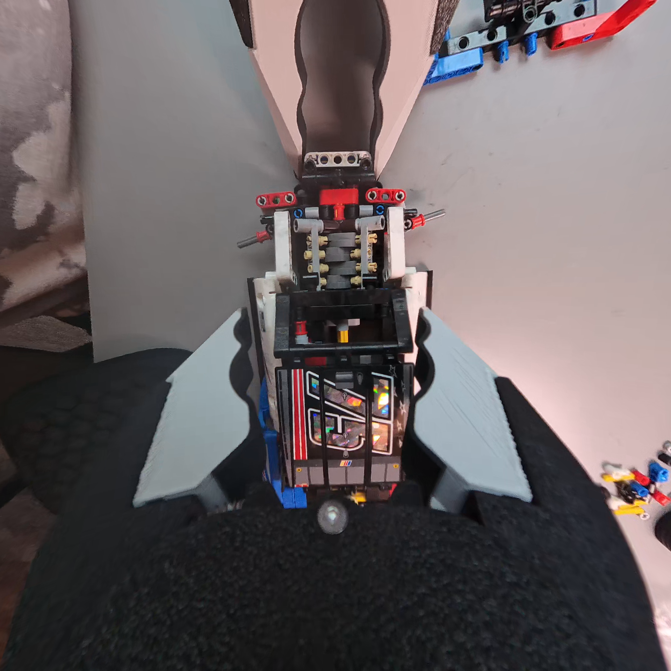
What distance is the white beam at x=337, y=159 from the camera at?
It's roughly 0.167 meters from the lens.
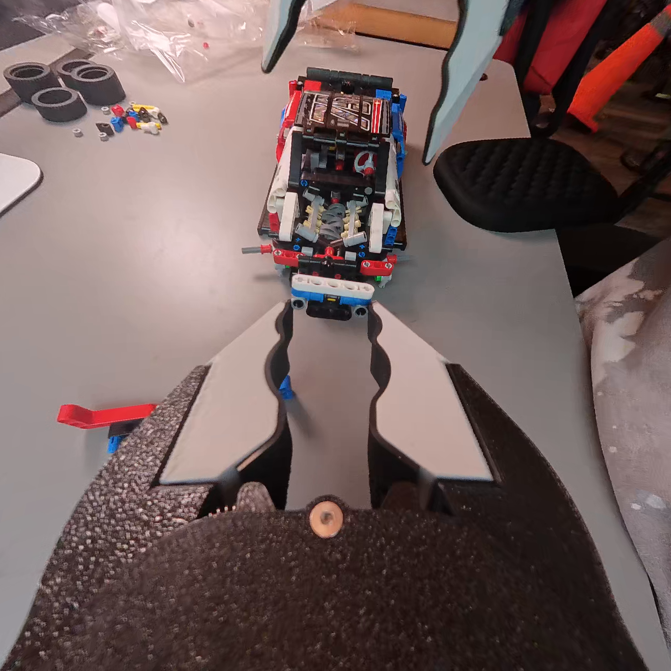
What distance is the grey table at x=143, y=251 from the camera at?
It's roughly 0.232 meters from the lens.
